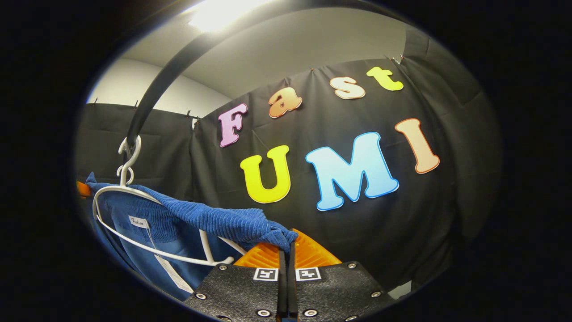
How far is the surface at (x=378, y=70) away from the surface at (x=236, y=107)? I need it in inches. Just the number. 40.3
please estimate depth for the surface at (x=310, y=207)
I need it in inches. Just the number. 23.0
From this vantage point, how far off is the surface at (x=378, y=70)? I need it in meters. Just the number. 0.574
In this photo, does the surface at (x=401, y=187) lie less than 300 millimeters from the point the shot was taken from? No.
